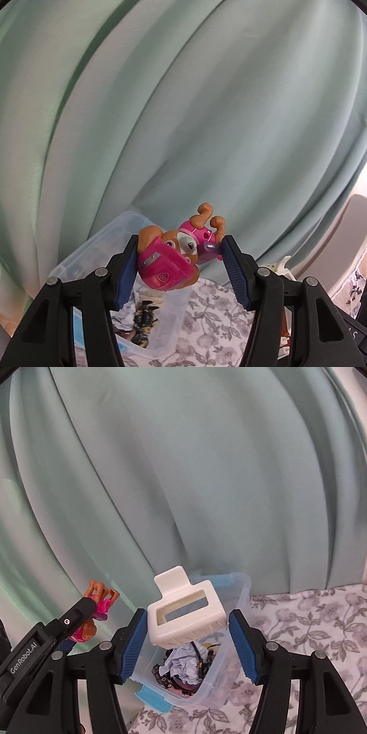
1. Order the pale green curtain seen at (181,113) and the pink toy pup seen at (173,261) by distance to the camera: which is closest?
the pink toy pup
2. How far into the scene is the surface at (164,68), counting from the camera, in inches?
11.9 in
3. Please tell me the depth of the surface at (153,209) as seen from the camera. (Unit: inches)
17.8 in
4. The surface at (142,330) and the surface at (293,145): which one is nearer to the camera?
the surface at (142,330)
5. Need to know the nearer one: the surface at (194,304) or the surface at (257,116).
the surface at (257,116)
6. In three-dimensional space, how far apart are the pink toy pup seen at (173,261) and the surface at (257,116), in inches?
13.8 in
7. Give me the direct distance from the pale green curtain seen at (181,113) to the surface at (153,209). (Unit: inches)
9.8 in
